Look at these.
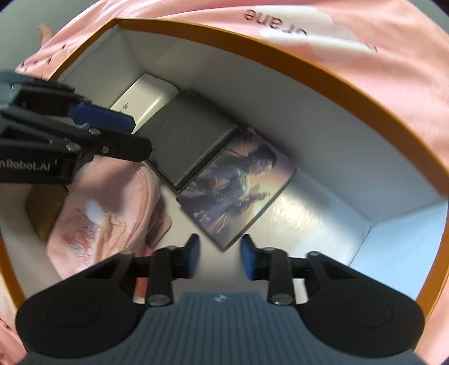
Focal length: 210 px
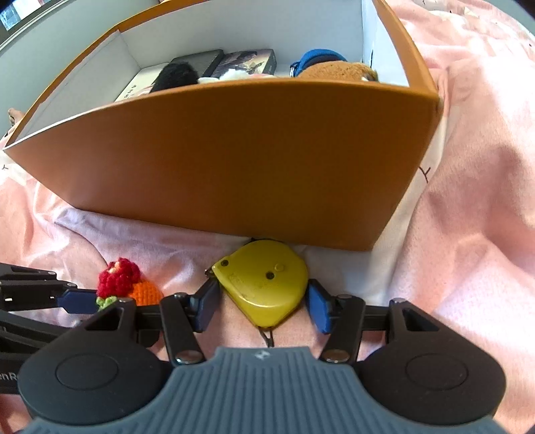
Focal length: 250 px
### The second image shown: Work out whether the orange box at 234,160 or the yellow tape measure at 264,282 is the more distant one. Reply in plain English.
Between the yellow tape measure at 264,282 and the orange box at 234,160, the one that lies farther from the camera is the yellow tape measure.

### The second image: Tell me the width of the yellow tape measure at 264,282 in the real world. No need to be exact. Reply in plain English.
The physical width of the yellow tape measure at 264,282 comes out to 5 cm.

